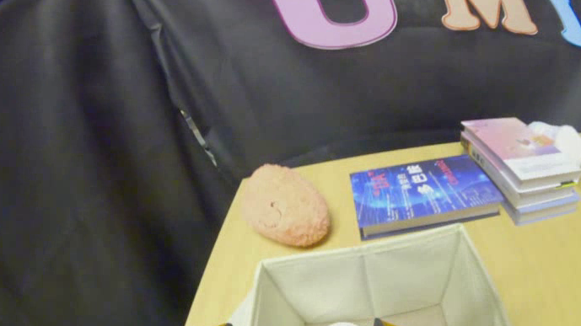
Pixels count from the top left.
Query: Give the range difference of the blue book at column 422, row 193 relative to the open cream fabric storage box at column 299, row 281.
[1] 0.191 m
[2] 0.132 m
Result: 1
Query: Give the range difference of the point at column 325, row 58 relative to the point at column 100, row 287.
[1] 0.104 m
[2] 0.208 m
[3] 0.051 m
[4] 0.419 m
Result: 2
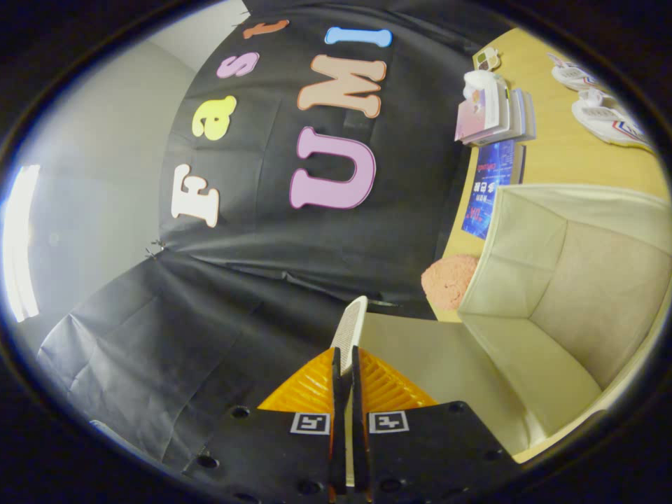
Query: Give the range difference of the point at column 377, row 193 relative to the blue book at column 490, row 189.
[1] 0.343 m
[2] 0.682 m
Result: 1
Query: Give the range difference of the point at column 414, row 303 relative to the point at column 507, row 131.
[1] 0.554 m
[2] 0.330 m
[3] 0.928 m
[4] 1.556 m
Result: 1
